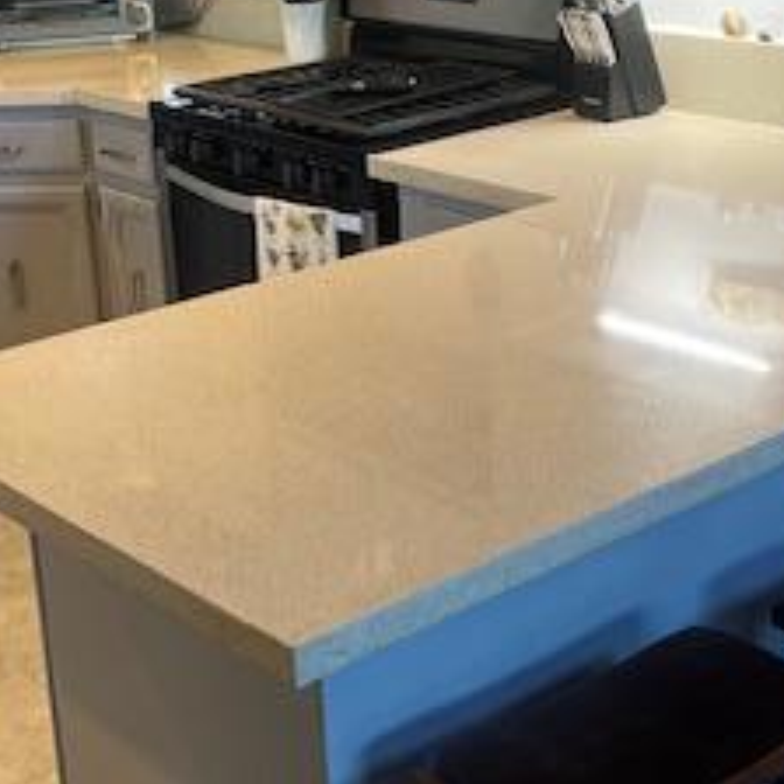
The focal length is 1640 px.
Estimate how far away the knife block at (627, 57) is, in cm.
317.6
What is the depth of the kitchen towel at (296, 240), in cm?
326.5
